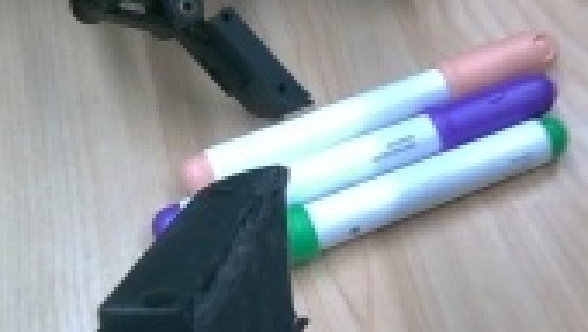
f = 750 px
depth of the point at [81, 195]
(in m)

0.250

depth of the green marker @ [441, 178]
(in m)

0.225

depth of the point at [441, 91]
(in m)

0.245

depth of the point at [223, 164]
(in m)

0.234

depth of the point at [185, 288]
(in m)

0.070

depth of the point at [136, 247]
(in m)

0.237

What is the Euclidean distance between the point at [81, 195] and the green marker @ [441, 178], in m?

0.111

